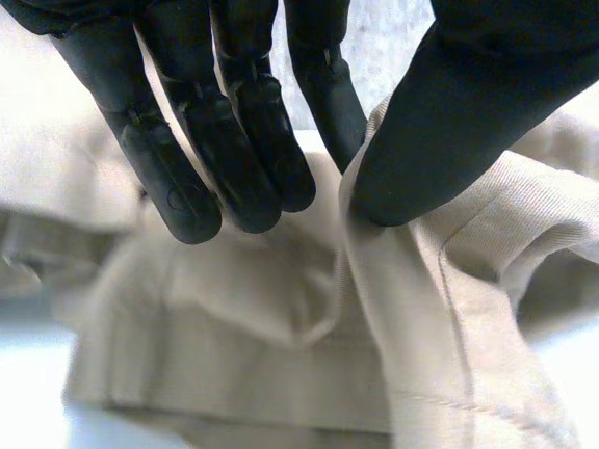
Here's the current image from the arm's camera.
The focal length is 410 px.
I need to know: is the point at [364, 81] over 45 cm from the camera?

yes

What is the depth value of the point at [398, 71], in cm?

~70.6 cm

Estimate the true distance between the point at [391, 78] and the point at [385, 53]. I need it in cm.

~4.3 cm

Where along the depth axis is the point at [391, 78], counting from the camera, in cm?

~70.9 cm

Work out how far the point at [364, 81] is from the point at [398, 71]. I need it in cm.

~6.3 cm

Tell me how far into the scene the point at [385, 53] sits, measured from the camera. I need it in cm.

~68.8 cm

